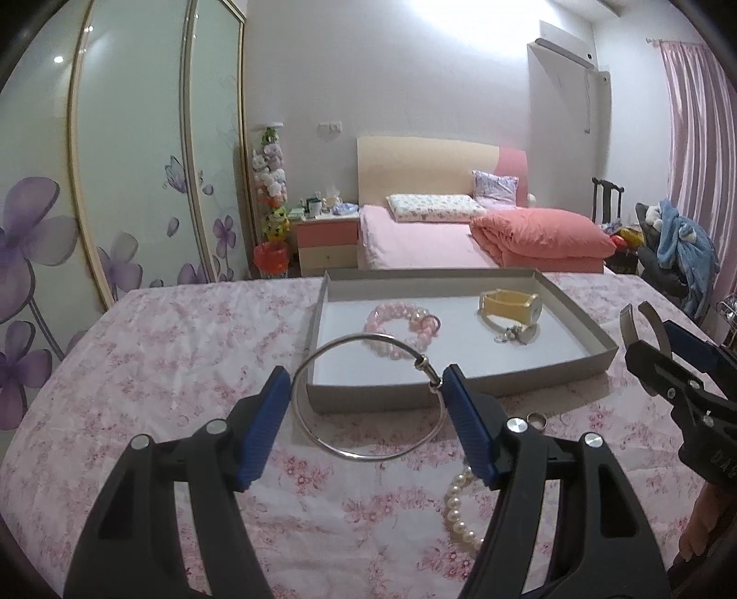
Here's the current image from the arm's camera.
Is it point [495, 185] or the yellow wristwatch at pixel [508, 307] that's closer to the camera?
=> The yellow wristwatch at pixel [508, 307]
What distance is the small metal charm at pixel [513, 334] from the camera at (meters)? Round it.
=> Approx. 0.30 meters
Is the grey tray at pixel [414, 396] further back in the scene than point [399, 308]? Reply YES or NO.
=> NO
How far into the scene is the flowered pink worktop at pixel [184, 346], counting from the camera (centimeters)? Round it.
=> Approx. 29 centimeters
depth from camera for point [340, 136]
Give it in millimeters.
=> Approx. 1907 millimeters
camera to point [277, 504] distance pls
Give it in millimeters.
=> Approx. 149 millimeters
